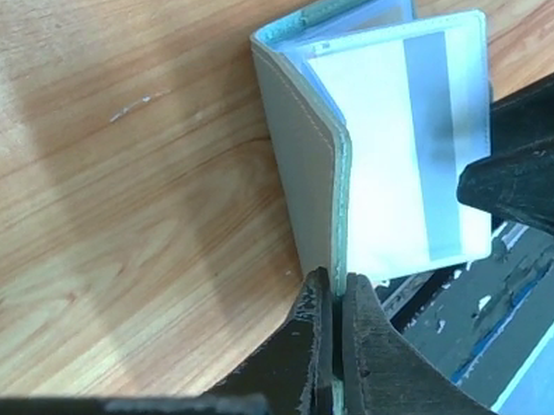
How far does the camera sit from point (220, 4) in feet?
0.574

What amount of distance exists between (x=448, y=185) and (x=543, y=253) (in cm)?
21.7

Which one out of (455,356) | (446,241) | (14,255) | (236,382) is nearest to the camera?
(236,382)

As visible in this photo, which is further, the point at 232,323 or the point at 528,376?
the point at 528,376

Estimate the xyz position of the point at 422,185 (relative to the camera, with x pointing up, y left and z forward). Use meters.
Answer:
(0.007, -0.045, 0.183)

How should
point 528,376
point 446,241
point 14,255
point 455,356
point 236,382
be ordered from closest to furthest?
point 236,382 → point 14,255 → point 446,241 → point 455,356 → point 528,376

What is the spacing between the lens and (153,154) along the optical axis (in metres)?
0.172

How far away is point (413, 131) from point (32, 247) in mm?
105

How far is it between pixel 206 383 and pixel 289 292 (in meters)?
0.043

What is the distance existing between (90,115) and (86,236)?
31 mm

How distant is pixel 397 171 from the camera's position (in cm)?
18.0

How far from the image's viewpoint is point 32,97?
14.8cm

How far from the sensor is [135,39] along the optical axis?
0.161 m

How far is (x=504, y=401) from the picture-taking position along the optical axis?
0.372 m

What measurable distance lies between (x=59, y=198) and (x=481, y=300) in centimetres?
24.5

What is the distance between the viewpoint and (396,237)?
0.631 ft

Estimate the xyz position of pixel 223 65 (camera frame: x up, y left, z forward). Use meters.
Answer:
(0.041, 0.015, 0.180)

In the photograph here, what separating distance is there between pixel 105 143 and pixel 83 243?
2.7 cm

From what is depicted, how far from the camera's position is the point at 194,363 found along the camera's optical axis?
0.199 m

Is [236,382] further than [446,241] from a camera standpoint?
No

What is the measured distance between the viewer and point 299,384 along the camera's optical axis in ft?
0.268

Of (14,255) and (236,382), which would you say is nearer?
(236,382)

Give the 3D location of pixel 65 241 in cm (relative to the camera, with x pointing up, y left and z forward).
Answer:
(-0.9, 5.3, 16.1)
